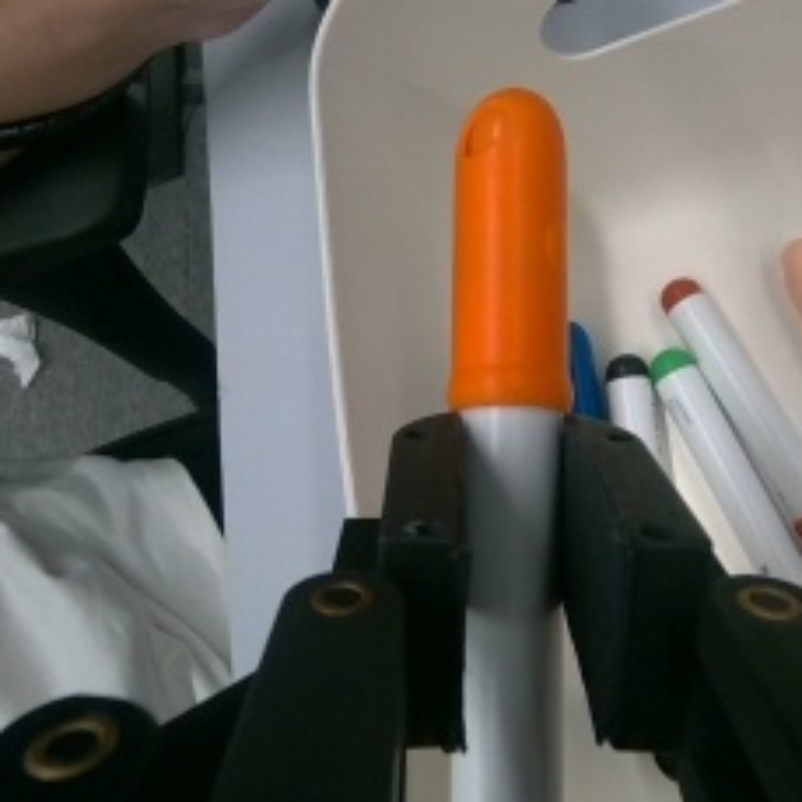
[request] From which side should air be blown at the red-capped marker at (775, 460) to move it toward the photo's middle, left or right?
[reply] right
[request] Would the red-capped marker at (775, 460) appear on the left or right if this photo were shown mirrored?
[reply] left
[request] Moving at the same steady speed straight from the camera, which could the gripper reach first, the orange-capped marker at (506, 264) or the red-capped marker at (775, 460)?
[reply] the orange-capped marker
